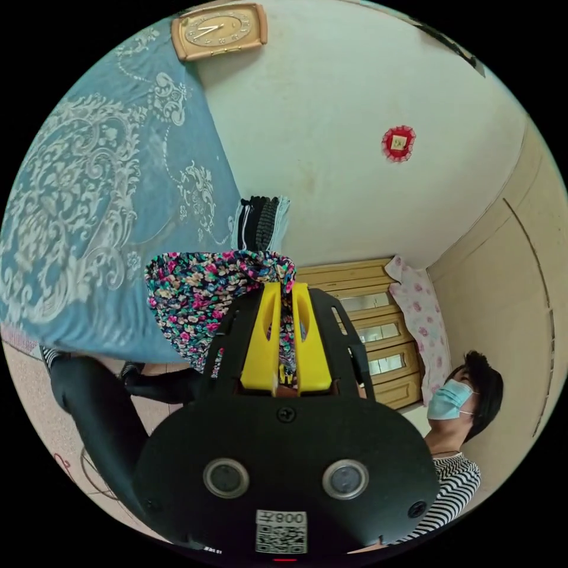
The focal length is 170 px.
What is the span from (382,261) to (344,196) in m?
1.40

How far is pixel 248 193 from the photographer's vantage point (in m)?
1.31

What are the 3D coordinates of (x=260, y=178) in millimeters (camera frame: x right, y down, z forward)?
(-214, -897, 1185)

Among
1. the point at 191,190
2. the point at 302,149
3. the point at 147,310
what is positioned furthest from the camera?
the point at 302,149

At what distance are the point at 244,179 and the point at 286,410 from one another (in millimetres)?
1510

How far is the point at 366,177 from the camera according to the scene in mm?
1142

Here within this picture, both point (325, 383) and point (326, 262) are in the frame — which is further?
point (326, 262)

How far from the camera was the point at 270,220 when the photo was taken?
1.18 metres

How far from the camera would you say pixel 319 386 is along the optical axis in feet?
0.20

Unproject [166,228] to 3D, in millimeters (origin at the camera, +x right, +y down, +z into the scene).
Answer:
(-429, -215, 480)

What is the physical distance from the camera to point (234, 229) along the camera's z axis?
1.15m

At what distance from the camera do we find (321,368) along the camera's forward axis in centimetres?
6.7

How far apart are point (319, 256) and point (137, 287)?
6.954 ft

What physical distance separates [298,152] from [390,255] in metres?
2.00

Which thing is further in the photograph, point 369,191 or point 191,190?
point 369,191

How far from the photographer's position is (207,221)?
30.88 inches

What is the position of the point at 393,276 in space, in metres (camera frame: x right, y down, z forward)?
(1.573, -0.183, 2.165)

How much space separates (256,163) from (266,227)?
1.735 feet

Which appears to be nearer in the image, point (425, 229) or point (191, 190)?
point (191, 190)

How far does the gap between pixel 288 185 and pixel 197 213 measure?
88.3 cm

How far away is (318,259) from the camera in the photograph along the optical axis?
231.1 cm

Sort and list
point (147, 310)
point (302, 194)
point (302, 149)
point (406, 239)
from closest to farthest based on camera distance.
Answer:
1. point (147, 310)
2. point (302, 149)
3. point (302, 194)
4. point (406, 239)

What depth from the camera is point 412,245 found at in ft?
6.46
